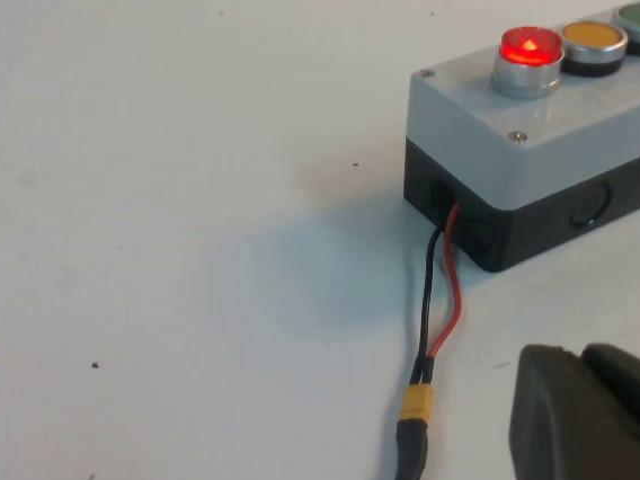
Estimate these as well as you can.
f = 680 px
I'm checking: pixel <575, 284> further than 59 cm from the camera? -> No.
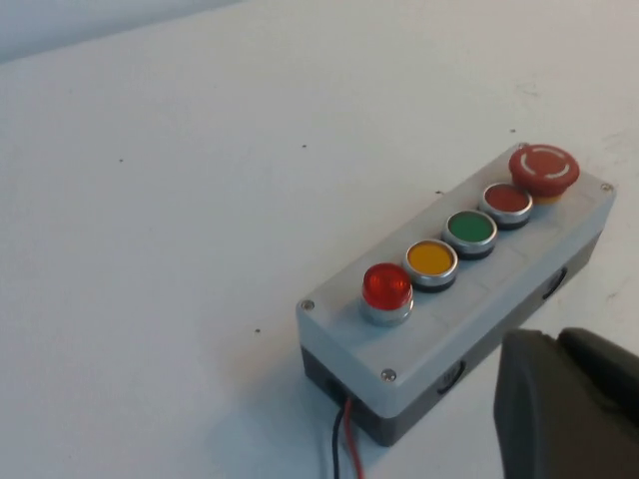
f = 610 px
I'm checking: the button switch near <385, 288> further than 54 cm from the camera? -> No.
